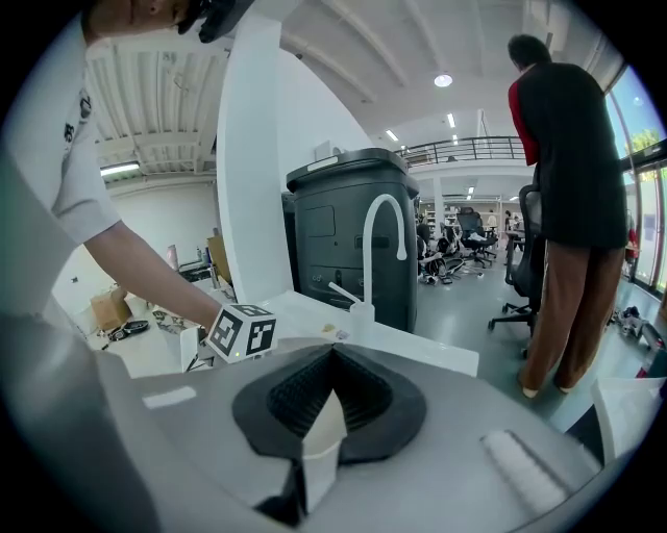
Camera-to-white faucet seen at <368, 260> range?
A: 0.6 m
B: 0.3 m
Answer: B
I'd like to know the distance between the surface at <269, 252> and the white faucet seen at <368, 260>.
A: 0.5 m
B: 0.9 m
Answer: A
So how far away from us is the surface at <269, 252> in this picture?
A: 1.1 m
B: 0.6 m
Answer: B
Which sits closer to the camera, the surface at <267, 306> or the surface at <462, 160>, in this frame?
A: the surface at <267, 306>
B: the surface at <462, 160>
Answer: A
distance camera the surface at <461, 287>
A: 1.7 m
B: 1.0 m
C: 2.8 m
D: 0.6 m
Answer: A
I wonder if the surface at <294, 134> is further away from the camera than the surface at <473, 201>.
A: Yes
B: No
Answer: B
